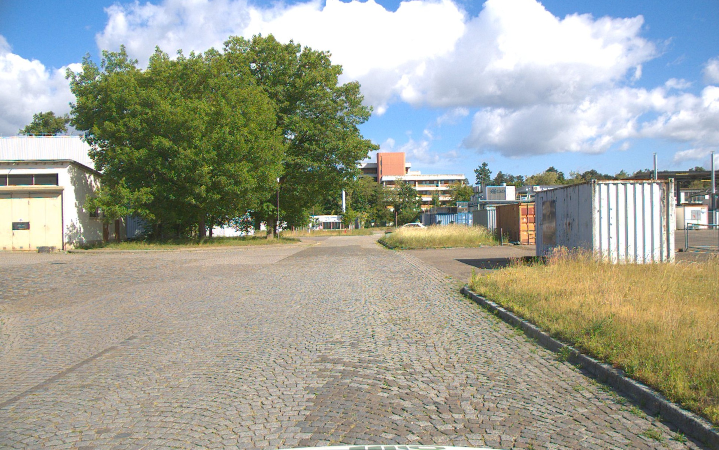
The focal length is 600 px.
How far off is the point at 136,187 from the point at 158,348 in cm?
3472

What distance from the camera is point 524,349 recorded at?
25.2 feet

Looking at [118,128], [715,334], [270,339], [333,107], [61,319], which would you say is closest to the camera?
[715,334]

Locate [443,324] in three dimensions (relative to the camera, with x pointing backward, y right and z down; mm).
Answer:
(-9624, 1239, 1556)

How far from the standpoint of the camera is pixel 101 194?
44107mm

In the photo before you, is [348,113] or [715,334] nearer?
[715,334]

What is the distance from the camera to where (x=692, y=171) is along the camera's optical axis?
75263 millimetres

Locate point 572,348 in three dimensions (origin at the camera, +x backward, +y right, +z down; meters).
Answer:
(-7.27, 2.49, 1.46)

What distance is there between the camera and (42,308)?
1250cm

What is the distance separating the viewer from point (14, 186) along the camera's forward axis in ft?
141

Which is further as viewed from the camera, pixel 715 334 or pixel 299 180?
pixel 299 180

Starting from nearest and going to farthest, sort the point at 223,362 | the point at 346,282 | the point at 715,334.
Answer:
the point at 715,334, the point at 223,362, the point at 346,282

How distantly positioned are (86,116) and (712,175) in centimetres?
7057

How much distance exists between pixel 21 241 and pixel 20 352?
36.1 m

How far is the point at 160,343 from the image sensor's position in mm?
8283

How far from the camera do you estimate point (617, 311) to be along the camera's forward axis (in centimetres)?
837

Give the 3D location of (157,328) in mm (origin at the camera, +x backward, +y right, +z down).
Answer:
(-9542, -3290, 1608)

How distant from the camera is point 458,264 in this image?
2305 centimetres

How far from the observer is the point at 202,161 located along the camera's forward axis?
38.7m

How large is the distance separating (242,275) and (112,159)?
2266cm

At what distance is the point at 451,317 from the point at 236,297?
5.28 m

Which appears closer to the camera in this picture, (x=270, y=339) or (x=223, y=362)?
(x=223, y=362)

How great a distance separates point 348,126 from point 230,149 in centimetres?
1718
